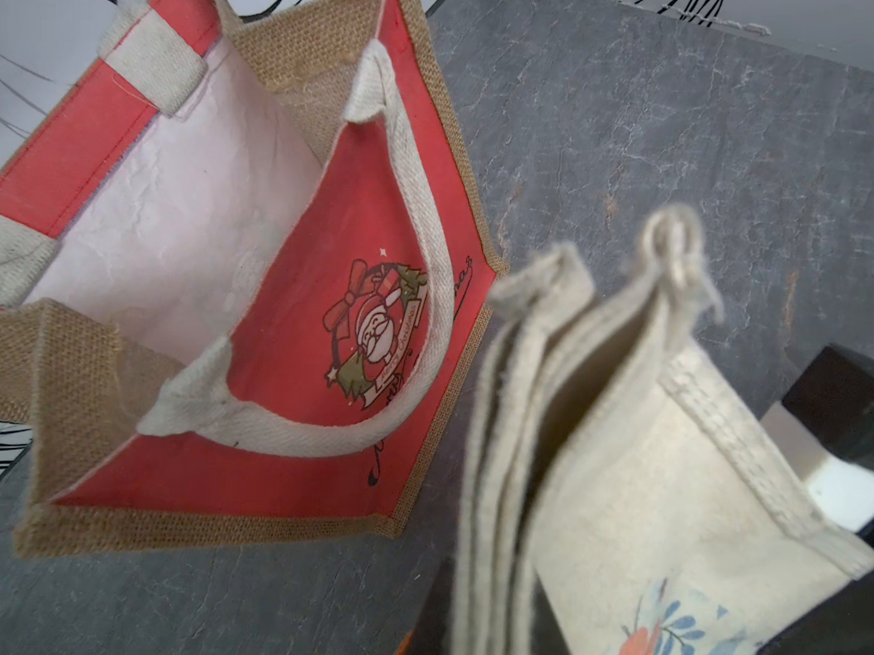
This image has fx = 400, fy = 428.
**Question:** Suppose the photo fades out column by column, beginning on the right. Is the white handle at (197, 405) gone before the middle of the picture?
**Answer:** No.

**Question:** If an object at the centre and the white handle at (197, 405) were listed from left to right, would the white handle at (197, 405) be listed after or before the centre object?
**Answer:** Before.

